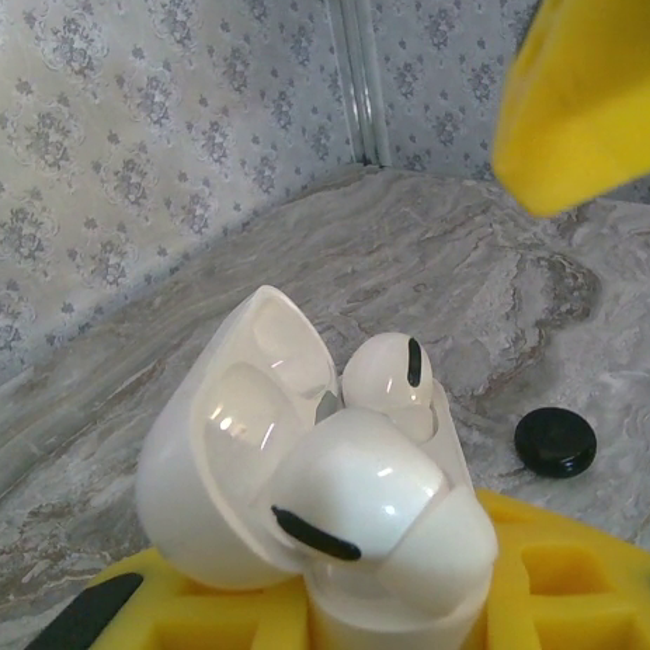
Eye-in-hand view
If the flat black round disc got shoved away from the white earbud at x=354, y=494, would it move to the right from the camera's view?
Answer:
Yes.
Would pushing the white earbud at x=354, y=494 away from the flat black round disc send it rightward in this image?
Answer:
No.
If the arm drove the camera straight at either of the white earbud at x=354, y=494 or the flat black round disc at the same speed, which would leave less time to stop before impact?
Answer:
The white earbud.
